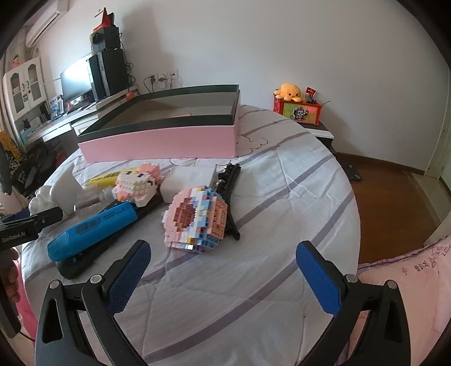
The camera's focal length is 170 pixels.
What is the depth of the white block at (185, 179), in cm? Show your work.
Actual size: about 5.8 cm
Edge pixels: (160, 189), (215, 168)
Size in the image = sqrt((215 - 160)^2 + (189 - 168)^2) = 59 px
Distance = focal length * actual size / size in the image = 170 * 5.8 / 59 = 16.7 cm
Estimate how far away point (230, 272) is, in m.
0.114
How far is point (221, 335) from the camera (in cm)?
8.1
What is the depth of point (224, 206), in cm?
12.7
